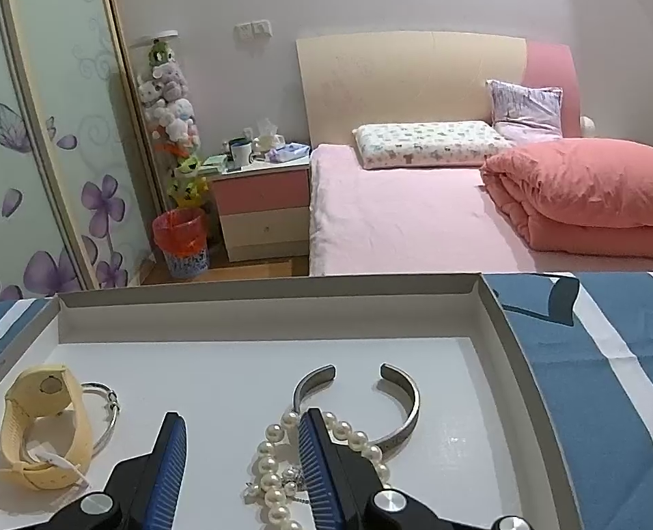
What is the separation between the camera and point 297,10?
5.931 ft

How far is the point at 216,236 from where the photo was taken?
207.9 cm

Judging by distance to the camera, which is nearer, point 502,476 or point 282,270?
point 502,476

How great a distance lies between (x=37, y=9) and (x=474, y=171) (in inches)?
72.01

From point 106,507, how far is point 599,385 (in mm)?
265

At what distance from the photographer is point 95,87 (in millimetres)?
1594

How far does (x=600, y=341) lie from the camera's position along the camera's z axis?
251 mm

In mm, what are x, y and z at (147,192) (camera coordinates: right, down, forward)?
(-937, -407, 2098)

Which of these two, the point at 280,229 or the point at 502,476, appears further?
the point at 280,229

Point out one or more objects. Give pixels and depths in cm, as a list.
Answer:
- pink bed [449,215]: 124.1 cm
- open silver cuff [412,395]: 21.2 cm

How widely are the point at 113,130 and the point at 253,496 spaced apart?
78.59 inches

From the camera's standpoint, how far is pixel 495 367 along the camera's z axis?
0.23 metres

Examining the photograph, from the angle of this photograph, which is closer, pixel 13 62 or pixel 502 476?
pixel 502 476

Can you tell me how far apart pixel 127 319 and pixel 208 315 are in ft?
0.22

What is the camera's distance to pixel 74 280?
141.1 cm

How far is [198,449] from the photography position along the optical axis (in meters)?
0.20

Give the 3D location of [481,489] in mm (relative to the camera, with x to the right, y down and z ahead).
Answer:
(76, 98, 166)

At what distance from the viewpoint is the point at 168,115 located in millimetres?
1818
